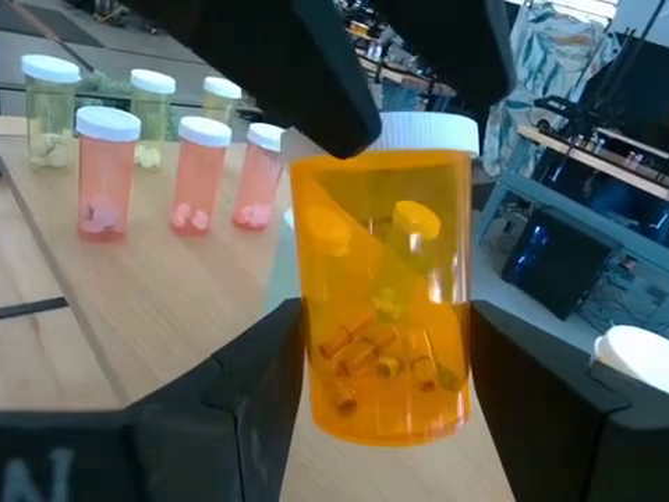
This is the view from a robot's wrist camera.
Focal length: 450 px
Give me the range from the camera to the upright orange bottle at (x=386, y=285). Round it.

The upright orange bottle at (x=386, y=285) has a depth from the camera of 4 inches.

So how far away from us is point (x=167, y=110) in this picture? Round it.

Point (x=167, y=110) has a depth from the camera of 12 inches.

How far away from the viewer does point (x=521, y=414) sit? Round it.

In camera coordinates, point (x=521, y=414) has a depth of 3 inches.

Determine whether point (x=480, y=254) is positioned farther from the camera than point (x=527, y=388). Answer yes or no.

Yes

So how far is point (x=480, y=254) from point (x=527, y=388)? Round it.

From point (x=480, y=254) to point (x=527, y=388) it is 121 inches.

